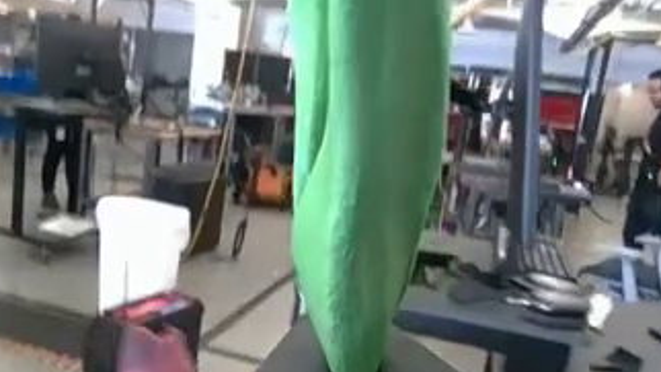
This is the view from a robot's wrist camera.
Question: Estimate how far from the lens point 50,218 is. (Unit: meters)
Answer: 4.472 m

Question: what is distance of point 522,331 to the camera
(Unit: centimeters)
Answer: 98.8 cm

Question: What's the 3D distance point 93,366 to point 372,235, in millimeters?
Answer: 2422 mm

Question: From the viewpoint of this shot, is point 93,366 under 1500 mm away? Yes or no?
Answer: no

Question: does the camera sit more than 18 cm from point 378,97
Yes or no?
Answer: no

